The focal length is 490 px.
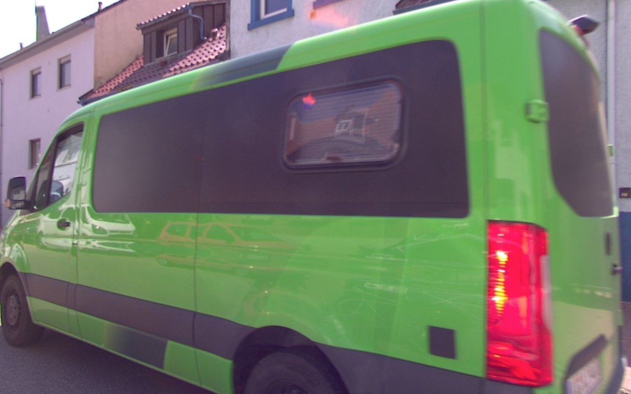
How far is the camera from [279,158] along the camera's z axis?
249 cm

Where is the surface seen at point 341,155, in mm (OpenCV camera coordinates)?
(117, -183, 2213)

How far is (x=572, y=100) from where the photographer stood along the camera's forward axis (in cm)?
172

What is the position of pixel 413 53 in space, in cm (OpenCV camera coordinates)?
(42, -60, 209)

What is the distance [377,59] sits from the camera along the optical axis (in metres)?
2.19

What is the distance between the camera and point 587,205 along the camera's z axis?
5.46ft

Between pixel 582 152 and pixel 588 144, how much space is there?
0.11 feet

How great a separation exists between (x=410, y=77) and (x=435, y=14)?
0.28 m

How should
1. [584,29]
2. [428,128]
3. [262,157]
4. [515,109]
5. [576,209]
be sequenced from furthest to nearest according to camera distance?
[262,157], [428,128], [515,109], [584,29], [576,209]

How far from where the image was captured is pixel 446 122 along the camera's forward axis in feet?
6.78

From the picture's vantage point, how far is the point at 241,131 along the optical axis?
2668 millimetres

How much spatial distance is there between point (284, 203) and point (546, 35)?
1.33 metres

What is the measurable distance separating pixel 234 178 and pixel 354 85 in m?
0.87

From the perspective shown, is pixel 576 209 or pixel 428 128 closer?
pixel 576 209

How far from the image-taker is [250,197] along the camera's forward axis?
278cm

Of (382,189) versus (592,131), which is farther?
(382,189)

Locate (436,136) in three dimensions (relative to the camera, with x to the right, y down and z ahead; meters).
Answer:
(0.51, -0.25, 2.07)

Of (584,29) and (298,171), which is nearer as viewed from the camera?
(584,29)

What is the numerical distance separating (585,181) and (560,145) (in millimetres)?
154

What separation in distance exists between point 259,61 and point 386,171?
1.05 m

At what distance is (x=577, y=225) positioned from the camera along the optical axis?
5.47ft

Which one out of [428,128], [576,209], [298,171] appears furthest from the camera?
[298,171]

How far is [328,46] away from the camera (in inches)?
94.4
